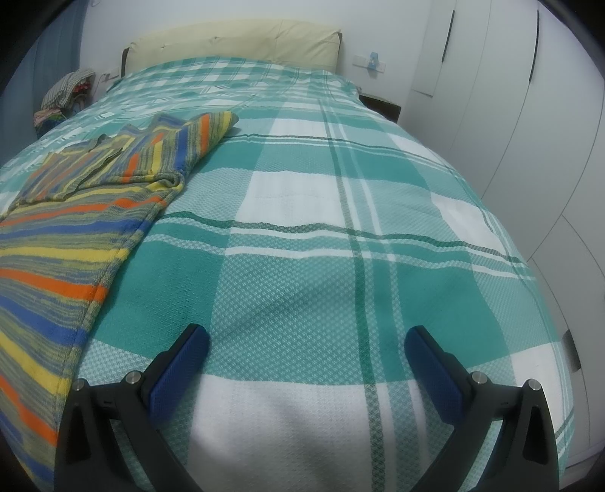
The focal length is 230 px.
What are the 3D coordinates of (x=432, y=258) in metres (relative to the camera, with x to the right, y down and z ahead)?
(0.086, -0.001, 0.142)

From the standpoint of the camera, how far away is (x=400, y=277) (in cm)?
12.7

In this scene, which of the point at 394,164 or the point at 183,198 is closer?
the point at 183,198

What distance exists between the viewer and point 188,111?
32.7 centimetres

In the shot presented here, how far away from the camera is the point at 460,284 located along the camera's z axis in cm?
12.9

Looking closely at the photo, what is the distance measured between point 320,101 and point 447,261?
527mm

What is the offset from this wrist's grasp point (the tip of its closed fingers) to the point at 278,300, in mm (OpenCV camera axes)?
(-14, -17, -21)

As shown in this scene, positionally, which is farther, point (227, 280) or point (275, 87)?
point (275, 87)

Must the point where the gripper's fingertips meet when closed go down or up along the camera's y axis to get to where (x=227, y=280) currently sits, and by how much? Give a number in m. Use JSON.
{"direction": "up", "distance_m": 0.026}

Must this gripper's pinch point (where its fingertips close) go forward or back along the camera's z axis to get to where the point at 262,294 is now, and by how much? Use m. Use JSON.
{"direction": "back", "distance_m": 0.020}

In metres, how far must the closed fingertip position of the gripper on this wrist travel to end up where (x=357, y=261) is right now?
0.05

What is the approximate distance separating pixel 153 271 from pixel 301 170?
0.15 metres

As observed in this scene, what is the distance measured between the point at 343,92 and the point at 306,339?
3.696 feet

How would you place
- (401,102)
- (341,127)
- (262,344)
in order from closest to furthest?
(262,344)
(341,127)
(401,102)

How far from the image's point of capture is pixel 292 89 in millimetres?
703

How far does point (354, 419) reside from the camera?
0.07 meters

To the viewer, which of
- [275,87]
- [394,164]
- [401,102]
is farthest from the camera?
[401,102]

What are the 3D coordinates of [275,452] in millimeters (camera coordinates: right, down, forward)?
(-11, 71, 63)

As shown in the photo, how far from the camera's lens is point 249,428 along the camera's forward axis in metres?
0.07

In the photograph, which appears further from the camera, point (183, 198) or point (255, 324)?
point (183, 198)

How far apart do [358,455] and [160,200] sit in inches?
7.56

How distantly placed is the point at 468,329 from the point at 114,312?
0.629 feet

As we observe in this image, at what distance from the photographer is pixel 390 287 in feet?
0.40

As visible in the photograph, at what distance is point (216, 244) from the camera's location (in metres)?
0.13

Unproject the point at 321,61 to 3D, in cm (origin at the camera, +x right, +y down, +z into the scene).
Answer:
(10.7, -128.9, 110.8)

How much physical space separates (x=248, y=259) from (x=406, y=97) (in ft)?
6.60

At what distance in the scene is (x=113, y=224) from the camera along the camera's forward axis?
118 mm
